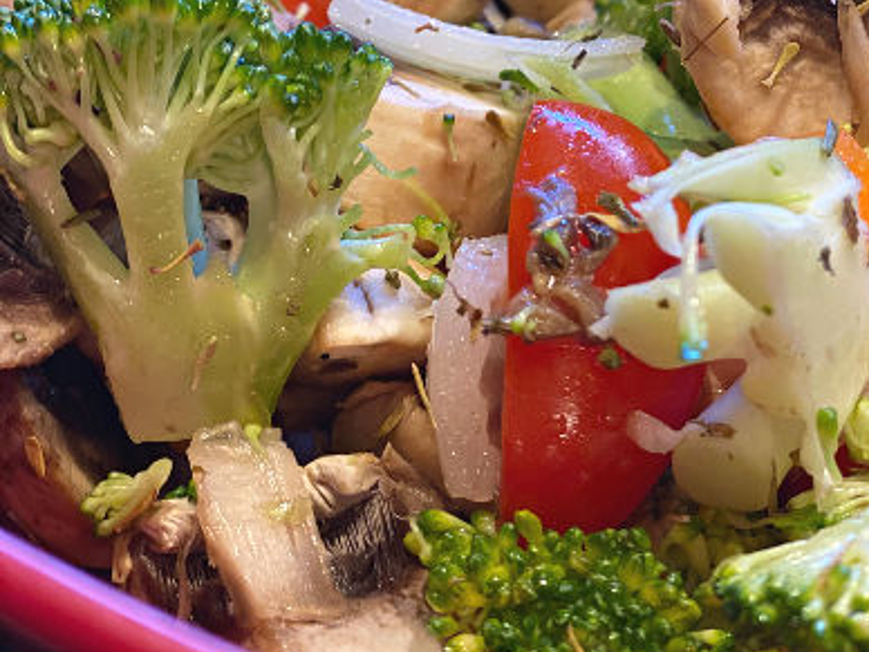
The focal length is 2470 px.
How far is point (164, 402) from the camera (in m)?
0.185
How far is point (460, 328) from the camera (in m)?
0.188
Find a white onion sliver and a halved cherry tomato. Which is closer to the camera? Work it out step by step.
White onion sliver: at (471, 43), depth: about 20.9 cm
Halved cherry tomato: at (581, 370), depth: about 18.1 cm
Compare the depths: 18.1 < 20.9
Closer: halved cherry tomato
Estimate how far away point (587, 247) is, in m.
0.180
